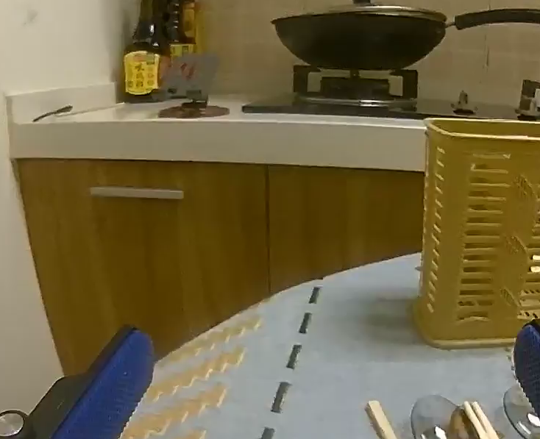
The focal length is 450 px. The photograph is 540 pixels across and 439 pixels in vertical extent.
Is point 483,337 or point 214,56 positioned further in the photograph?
point 214,56

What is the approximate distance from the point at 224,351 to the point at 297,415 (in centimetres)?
7.7

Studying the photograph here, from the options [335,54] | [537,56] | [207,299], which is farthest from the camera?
[537,56]

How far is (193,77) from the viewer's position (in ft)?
1.79

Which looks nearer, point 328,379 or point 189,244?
point 328,379

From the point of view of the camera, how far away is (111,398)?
0.297 feet

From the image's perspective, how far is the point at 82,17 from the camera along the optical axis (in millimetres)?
720

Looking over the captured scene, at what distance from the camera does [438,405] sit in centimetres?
22.9

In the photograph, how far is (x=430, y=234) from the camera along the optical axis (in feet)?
0.92

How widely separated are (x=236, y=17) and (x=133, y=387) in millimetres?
1072

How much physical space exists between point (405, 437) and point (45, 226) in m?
0.60

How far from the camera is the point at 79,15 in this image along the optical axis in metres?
0.71

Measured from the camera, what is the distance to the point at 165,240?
1.945 ft

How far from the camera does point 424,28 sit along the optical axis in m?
0.65

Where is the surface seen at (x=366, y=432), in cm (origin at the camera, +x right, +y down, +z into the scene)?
(4.8, 11.3, 21.7)

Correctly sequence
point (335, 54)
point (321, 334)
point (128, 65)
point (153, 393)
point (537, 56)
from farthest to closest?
point (537, 56), point (128, 65), point (335, 54), point (321, 334), point (153, 393)

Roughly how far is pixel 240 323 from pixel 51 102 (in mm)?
536

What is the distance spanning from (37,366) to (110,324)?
0.17 meters

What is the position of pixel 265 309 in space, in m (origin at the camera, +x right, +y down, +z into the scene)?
(-0.004, 0.069, 0.342)

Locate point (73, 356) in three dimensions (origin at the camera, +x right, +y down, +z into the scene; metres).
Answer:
(-0.347, 0.236, 0.713)

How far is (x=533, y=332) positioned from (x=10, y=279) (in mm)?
696

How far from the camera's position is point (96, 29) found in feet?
2.52

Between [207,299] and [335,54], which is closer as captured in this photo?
[207,299]
